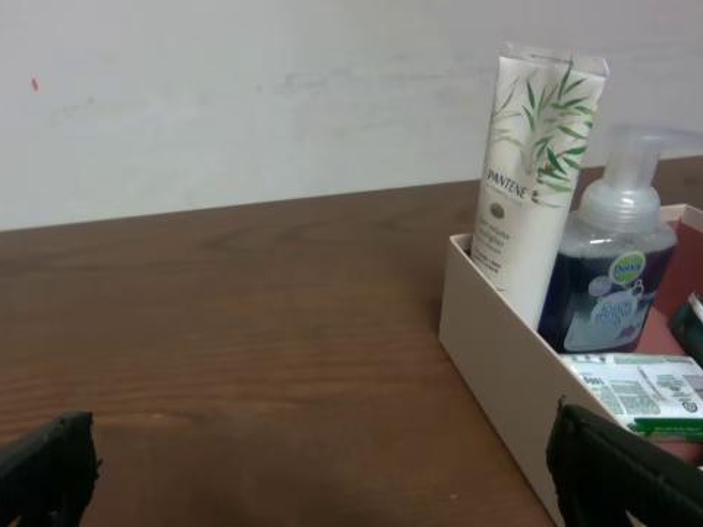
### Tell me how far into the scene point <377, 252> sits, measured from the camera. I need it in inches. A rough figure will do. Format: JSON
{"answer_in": 20}

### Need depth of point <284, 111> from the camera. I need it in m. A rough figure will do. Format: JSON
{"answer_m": 0.56}

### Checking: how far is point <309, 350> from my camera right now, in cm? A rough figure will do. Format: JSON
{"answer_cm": 37}

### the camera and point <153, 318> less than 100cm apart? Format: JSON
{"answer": true}

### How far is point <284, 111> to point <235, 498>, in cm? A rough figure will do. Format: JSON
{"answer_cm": 43}

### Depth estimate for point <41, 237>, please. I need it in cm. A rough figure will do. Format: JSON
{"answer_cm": 54}

